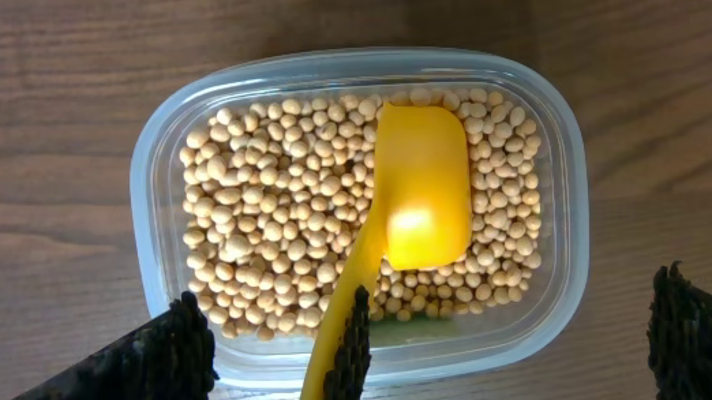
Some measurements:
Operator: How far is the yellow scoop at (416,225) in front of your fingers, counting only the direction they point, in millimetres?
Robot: 57 mm
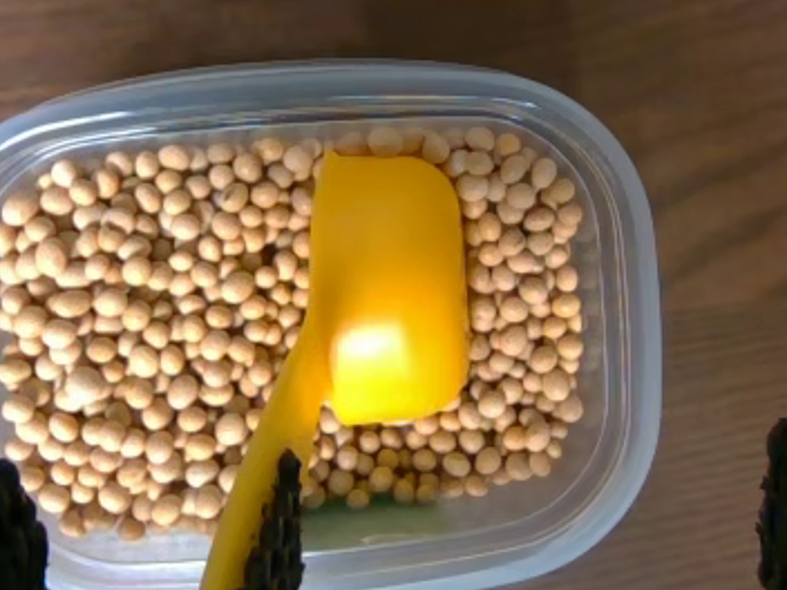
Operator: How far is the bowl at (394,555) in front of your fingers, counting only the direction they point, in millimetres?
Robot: 52 mm
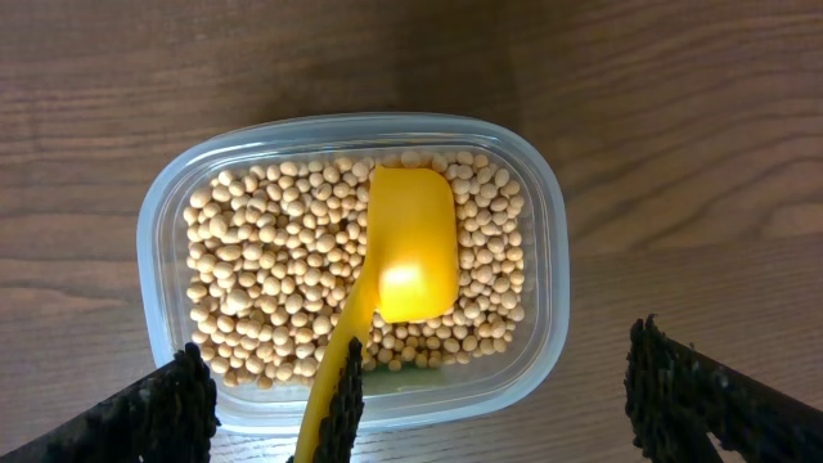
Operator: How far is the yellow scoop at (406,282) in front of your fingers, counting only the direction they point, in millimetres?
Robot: 57 mm
